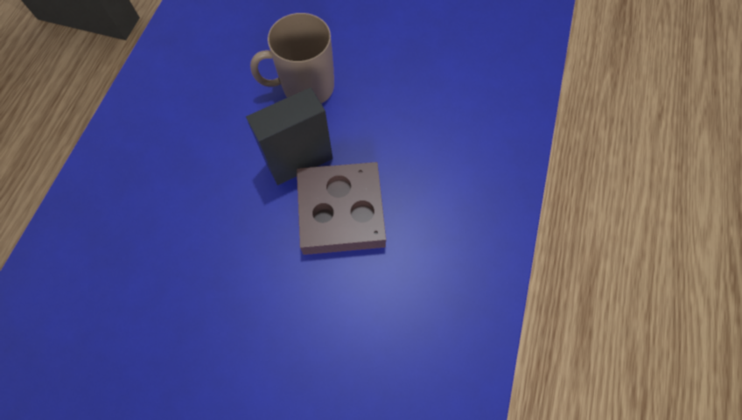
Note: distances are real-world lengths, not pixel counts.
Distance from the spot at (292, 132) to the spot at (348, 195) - 4 inches
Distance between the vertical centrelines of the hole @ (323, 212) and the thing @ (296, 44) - 8 inches
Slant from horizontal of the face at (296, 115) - 0°
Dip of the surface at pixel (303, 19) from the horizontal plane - 90°
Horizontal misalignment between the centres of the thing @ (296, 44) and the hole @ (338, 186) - 7 inches
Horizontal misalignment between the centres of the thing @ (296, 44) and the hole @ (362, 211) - 9 inches
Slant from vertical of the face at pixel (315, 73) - 1°
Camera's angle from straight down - 23°
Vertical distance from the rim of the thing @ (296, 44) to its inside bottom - 4 inches
